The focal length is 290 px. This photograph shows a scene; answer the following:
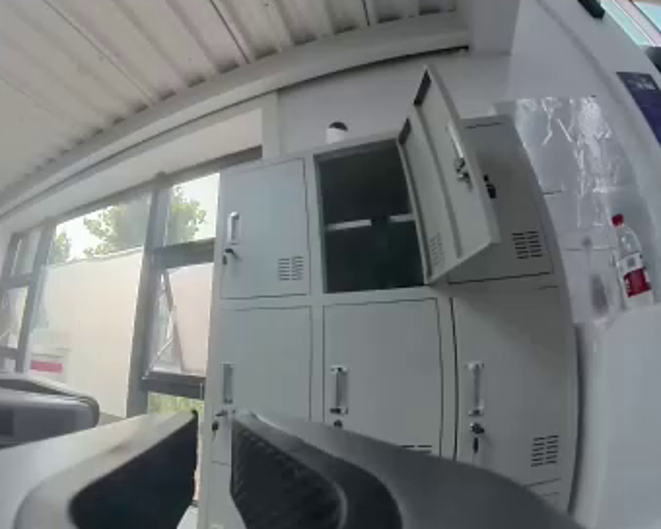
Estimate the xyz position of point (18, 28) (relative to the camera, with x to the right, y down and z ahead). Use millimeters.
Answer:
(-1539, -1395, 747)

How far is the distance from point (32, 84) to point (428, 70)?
226.7 centimetres

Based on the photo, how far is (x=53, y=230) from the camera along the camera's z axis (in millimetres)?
2132

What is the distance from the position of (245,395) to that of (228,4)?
176.8cm

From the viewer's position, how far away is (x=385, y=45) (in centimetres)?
140.1

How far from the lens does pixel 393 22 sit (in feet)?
4.71

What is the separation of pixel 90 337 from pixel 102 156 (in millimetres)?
1452

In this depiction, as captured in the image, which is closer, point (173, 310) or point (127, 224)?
point (173, 310)

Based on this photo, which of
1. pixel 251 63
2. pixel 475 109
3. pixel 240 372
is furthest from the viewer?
pixel 251 63

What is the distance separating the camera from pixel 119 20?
103.1 cm

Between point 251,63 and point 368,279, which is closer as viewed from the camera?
point 368,279

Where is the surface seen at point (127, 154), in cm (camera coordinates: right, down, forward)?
(-140.5, -83.6, 171.0)

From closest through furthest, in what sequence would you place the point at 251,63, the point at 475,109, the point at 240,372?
the point at 240,372 < the point at 475,109 < the point at 251,63

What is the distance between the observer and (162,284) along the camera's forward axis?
1730 millimetres

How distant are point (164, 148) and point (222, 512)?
2007mm

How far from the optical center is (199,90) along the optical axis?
1.57 meters

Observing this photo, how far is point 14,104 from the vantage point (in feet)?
3.72

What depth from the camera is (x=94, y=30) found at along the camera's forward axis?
1007mm

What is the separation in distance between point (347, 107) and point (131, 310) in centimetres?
186.1

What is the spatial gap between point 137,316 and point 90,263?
34.75 inches

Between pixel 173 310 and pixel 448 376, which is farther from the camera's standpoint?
pixel 173 310

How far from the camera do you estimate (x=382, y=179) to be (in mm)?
896

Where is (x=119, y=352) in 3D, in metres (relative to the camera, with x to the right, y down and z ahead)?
(-1.411, 0.632, 1.617)
